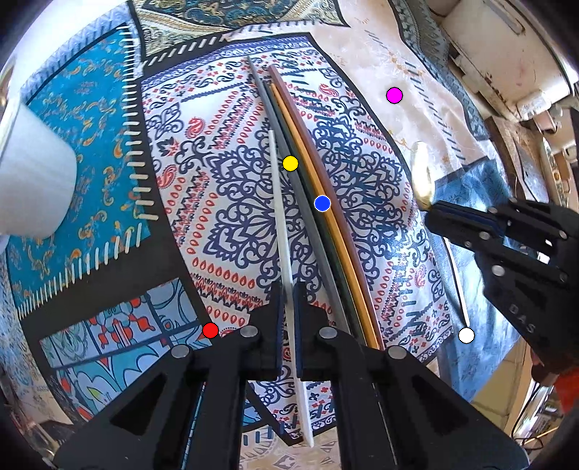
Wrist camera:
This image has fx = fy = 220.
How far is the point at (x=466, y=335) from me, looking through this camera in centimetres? 15.2 cm
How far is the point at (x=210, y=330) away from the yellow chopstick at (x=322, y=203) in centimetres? 10.4 cm
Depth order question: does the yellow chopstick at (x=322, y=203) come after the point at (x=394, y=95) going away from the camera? No
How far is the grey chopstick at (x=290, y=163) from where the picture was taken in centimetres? 13.8 cm
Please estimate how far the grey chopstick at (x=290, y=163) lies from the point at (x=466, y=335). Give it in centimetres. 23.1 cm
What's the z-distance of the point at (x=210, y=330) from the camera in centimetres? 11.8 cm
